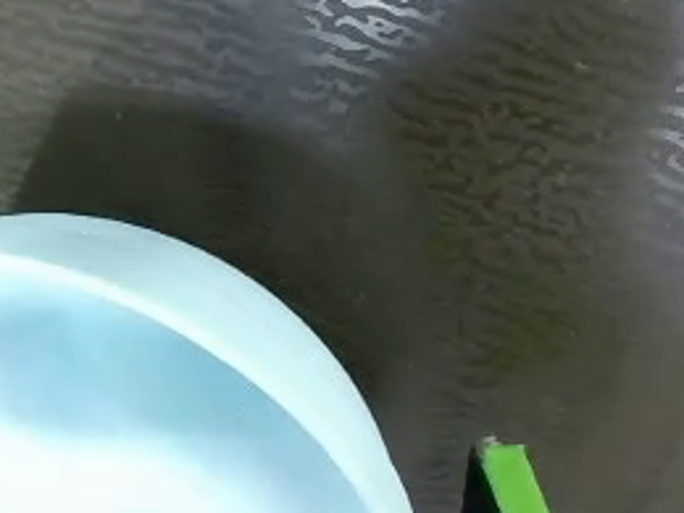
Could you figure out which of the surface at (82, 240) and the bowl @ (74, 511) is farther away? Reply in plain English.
Farther: the bowl @ (74, 511)
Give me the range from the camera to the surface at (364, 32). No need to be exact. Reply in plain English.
0.15 metres from the camera.
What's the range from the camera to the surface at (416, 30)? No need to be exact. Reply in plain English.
The depth is 0.15 metres.
